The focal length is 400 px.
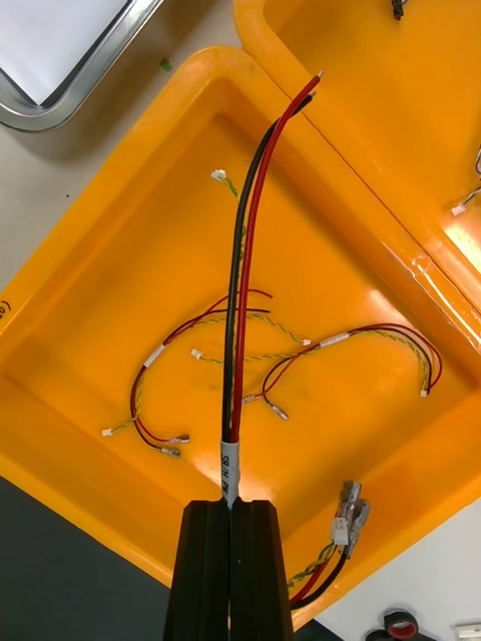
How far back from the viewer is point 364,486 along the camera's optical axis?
1.169ft

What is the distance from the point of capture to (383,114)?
0.266 m

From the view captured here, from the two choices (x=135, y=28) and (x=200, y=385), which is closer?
(x=135, y=28)

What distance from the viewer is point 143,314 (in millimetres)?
308

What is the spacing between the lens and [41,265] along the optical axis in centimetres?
23.1

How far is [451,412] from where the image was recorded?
0.336 m

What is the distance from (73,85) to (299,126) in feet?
0.463

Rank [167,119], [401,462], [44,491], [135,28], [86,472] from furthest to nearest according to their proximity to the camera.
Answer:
[401,462] → [86,472] → [44,491] → [135,28] → [167,119]

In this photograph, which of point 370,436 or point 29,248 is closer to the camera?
point 29,248

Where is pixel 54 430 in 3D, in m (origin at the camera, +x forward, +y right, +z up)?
(0.323, -0.145, -0.090)

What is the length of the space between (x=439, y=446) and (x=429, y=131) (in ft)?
0.795

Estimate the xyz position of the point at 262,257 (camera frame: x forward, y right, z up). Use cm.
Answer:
(29.5, 2.2, 4.6)

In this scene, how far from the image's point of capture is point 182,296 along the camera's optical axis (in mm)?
304

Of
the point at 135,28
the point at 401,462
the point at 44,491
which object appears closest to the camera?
the point at 135,28

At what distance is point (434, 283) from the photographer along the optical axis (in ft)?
0.778

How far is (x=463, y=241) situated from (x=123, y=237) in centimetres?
25.2

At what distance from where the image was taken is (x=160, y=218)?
287 millimetres

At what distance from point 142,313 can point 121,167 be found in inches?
4.79

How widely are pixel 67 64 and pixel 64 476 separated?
0.948ft

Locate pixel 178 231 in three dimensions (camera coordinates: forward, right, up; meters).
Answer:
(0.290, -0.039, 0.065)

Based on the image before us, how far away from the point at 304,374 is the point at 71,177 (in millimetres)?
231

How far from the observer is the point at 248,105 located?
216 millimetres

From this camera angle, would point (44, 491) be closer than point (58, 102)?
No
